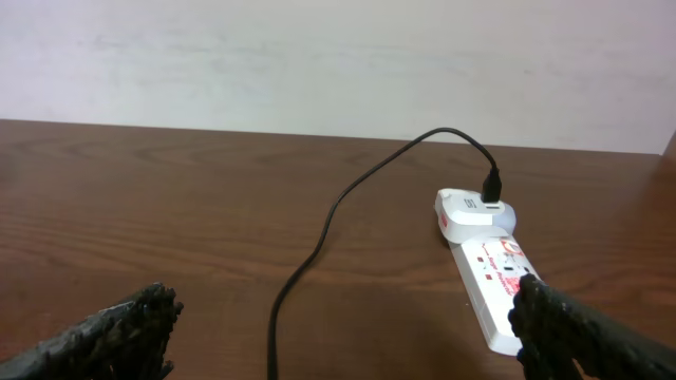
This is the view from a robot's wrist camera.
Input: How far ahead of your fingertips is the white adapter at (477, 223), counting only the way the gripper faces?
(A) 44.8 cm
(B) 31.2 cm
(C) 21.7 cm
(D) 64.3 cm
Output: C
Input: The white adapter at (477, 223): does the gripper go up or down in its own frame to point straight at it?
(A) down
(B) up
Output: A
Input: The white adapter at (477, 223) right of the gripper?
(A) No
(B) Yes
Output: B
